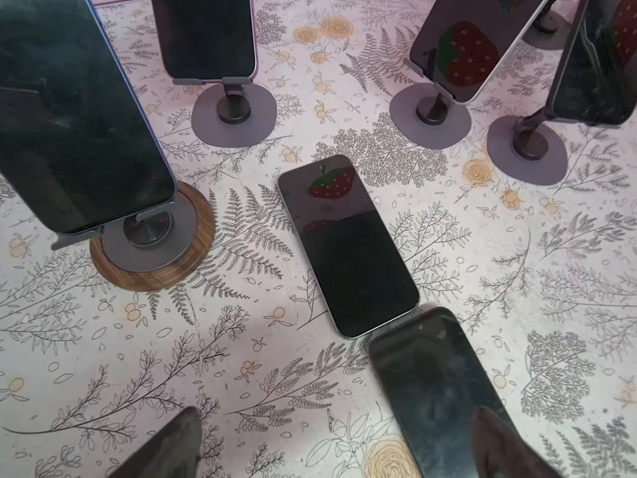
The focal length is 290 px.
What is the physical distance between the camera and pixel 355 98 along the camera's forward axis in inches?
12.51

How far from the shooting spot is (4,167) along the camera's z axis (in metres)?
0.155

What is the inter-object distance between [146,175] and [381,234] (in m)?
0.168

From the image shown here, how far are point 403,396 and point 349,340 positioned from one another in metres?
0.051

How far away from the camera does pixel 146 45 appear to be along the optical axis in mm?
347

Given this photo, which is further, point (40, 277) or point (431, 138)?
point (431, 138)

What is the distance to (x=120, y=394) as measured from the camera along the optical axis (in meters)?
0.199

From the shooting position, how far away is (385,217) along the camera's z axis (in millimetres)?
257

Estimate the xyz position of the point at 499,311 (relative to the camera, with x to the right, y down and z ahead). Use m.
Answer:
(0.146, 0.055, 0.220)

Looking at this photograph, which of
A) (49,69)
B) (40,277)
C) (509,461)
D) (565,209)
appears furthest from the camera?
(565,209)

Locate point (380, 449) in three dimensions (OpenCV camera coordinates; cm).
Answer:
(4.2, 13.2, 18.3)

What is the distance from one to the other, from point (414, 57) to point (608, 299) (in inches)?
9.96

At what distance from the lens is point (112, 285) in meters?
0.231

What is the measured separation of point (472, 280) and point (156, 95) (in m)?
0.348

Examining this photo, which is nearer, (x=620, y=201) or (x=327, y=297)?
(x=327, y=297)

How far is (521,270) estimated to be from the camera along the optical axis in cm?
23.4

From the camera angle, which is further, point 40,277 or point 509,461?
point 40,277

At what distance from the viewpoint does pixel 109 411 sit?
0.195 meters

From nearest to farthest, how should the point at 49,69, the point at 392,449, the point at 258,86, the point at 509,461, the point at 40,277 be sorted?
the point at 509,461
the point at 49,69
the point at 392,449
the point at 40,277
the point at 258,86

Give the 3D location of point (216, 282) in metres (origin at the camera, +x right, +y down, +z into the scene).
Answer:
(-0.079, 0.033, 0.232)

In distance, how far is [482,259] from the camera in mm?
239

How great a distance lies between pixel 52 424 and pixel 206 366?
3.91 inches

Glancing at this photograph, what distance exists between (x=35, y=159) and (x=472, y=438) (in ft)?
0.742
